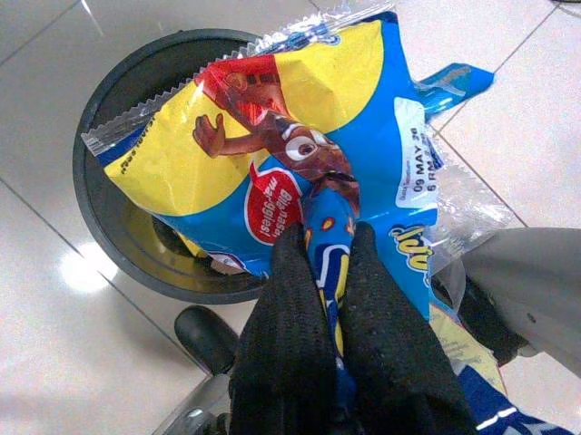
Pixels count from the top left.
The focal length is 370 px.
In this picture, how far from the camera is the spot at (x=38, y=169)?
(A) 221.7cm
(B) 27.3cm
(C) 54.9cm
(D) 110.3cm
C

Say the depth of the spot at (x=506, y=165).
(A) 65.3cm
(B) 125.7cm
A

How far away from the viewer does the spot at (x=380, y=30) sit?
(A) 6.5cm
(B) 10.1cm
B

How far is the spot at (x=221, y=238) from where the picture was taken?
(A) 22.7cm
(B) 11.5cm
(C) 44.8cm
B

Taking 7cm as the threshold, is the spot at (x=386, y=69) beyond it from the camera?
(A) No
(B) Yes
B

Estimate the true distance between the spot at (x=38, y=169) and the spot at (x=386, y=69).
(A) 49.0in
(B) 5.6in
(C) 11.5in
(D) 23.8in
D

